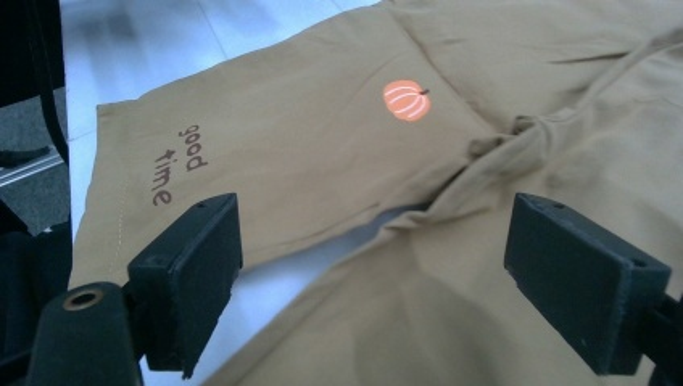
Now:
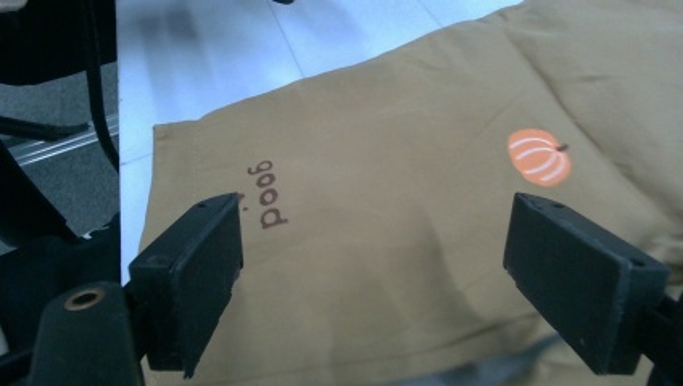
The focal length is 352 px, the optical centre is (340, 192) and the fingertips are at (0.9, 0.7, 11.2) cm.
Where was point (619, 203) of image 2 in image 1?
[465, 128]
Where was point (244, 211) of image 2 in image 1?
[174, 162]
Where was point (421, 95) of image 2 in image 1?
[319, 64]
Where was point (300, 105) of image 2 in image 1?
[222, 80]
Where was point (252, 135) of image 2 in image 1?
[182, 107]
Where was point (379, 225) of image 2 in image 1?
[280, 160]
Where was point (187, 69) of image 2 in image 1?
[126, 61]
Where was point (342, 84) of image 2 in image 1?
[257, 61]
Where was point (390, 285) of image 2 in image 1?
[288, 201]
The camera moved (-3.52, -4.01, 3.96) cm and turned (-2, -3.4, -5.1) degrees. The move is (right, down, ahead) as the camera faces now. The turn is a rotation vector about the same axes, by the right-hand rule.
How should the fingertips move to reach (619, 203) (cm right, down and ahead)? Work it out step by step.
In image 1: (465, 128)
Lens distortion: small
With the camera's turn undone = (465, 128) rotated by (2, 3.4, 5.1) degrees = (496, 126)
Disparity in x = 496 − 619 = -123 px
Pixels from centre = 496 − 340 = 156 px
Depth = (focal length × move right − pixels from centre × move ahead) / disparity = (352 × (-3.52) − 156 × 3.96) / (-123) = (-1239.04 − 617.76) / (-123) = -1856.8 / (-123) = 15.1 cm
Right of the camera = (x − centre x) × depth / focal length = (619 − 340) × 15.1 / 352 = 12.0 cm
Down from the camera = (y − centre y) × depth / focal length = (203 − 192) × 15.1 / 352 = 0.5 cm
Offset = (right, down, depth) − fingertips = (12.0, 0.5, 15.1) − (0.9, 0.7, 11.2) = (11.1, -0.2, 3.9) cm
Between the fingers? no
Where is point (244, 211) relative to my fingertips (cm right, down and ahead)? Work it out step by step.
In image 1: (174, 162)
Lens distortion: small
With the camera's turn undone = (174, 162) rotated by (2, 3.4, 5.1) degrees = (202, 137)
Disparity in y = 137 − 211 = -74 px
Pixels from centre = 137 − 192 = -55 px
Depth = (focal length × move down − pixels from centre × move ahead) / disparity = (352 × (-4.01) − (-55) × 3.96) / (-74) = (-1411.52 − (-217.8)) / (-74) = -1193.72 / (-74) = 16.1 cm
Right of the camera = (x − centre x) × depth / focal length = (244 − 340) × 16.1 / 352 = -4.4 cm
Down from the camera = (y − centre y) × depth / focal length = (211 − 192) × 16.1 / 352 = 0.9 cm
Offset = (right, down, depth) − fingertips = (-4.4, 0.9, 16.1) − (0.9, 0.7, 11.2) = (-5.3, 0.2, 4.9) cm
Between the fingers? no
